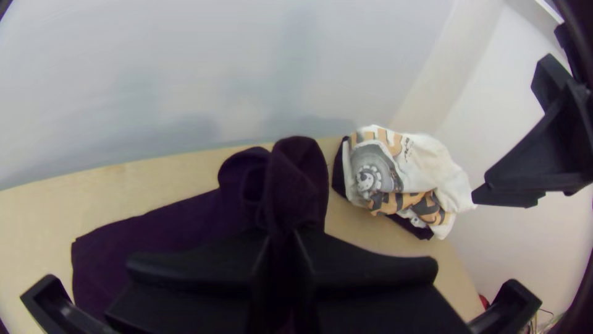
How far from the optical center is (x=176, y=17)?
8.13 inches

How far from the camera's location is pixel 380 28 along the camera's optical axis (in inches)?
15.14

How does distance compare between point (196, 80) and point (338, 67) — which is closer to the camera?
point (196, 80)

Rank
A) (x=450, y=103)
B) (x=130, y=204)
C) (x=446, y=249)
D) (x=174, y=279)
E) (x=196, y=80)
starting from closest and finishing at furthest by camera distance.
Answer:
(x=174, y=279), (x=130, y=204), (x=196, y=80), (x=446, y=249), (x=450, y=103)

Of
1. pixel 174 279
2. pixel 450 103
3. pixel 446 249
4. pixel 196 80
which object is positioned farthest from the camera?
pixel 450 103

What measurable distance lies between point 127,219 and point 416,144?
19.25 inches

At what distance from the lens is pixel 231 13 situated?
24.4 centimetres

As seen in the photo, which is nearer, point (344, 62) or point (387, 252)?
point (387, 252)

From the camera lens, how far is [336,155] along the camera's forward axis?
0.448 metres

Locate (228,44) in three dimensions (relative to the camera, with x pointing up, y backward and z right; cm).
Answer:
(19.6, -28.2, -8.3)

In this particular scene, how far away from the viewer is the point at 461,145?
1152 millimetres

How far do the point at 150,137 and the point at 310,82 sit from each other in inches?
13.32

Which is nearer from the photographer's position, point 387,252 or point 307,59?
point 387,252

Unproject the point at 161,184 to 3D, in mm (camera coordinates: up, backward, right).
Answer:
(-19, -288, -182)

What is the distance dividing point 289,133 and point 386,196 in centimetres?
28.5

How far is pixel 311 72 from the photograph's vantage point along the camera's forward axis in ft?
1.344

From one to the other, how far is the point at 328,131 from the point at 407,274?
58.8cm

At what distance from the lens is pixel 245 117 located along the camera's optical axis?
0.414m

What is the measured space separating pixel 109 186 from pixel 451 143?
6.074 ft

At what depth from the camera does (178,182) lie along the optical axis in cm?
29.9

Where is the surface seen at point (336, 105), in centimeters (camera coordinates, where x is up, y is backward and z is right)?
(17.3, -53.2, 14.6)

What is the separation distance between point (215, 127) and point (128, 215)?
22.8 centimetres

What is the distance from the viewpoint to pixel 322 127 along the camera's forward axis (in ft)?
1.875
